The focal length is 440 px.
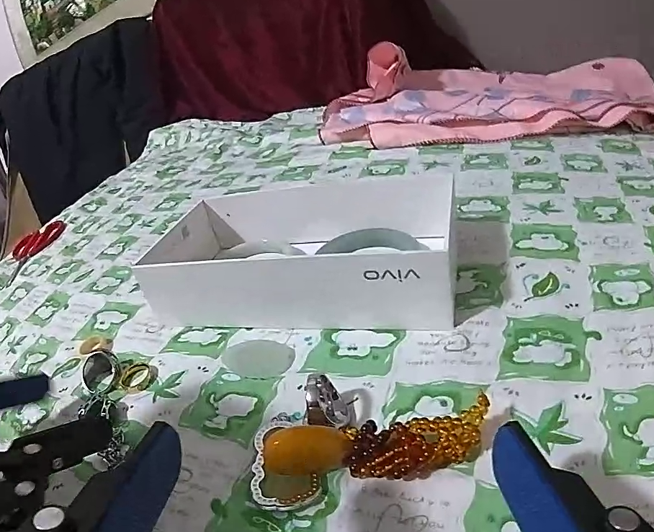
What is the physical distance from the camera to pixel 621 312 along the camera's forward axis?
189 mm

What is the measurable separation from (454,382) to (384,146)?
330 mm

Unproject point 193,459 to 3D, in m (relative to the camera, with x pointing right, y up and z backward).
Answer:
(-0.060, -0.084, -0.176)

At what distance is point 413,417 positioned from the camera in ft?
0.568

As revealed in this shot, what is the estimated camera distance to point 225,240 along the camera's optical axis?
33.7 centimetres

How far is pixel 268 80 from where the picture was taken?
0.698m

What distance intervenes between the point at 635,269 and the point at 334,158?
32.7 cm

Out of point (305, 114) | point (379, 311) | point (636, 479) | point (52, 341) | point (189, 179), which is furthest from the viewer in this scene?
point (305, 114)

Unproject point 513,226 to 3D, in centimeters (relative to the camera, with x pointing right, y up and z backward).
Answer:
(12.6, 2.9, -28.0)

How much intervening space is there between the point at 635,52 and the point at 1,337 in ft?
3.315

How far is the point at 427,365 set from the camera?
19.5cm

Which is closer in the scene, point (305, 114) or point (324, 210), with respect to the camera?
point (324, 210)

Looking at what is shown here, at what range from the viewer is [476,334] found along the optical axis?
20.4 cm

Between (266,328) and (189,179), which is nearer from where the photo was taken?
(266,328)

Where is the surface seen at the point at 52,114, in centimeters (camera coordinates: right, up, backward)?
(-68.0, 39.7, -90.9)

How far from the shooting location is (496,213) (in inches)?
11.88

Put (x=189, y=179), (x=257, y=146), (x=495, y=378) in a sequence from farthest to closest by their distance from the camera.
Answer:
(x=257, y=146) → (x=189, y=179) → (x=495, y=378)

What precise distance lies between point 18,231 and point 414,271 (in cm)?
117.4

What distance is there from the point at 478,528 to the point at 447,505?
0.048 ft

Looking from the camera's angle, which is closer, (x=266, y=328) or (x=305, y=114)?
(x=266, y=328)

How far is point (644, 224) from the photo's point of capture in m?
0.249

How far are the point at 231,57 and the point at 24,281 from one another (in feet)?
1.655

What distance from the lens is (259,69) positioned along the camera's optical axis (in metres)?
0.695
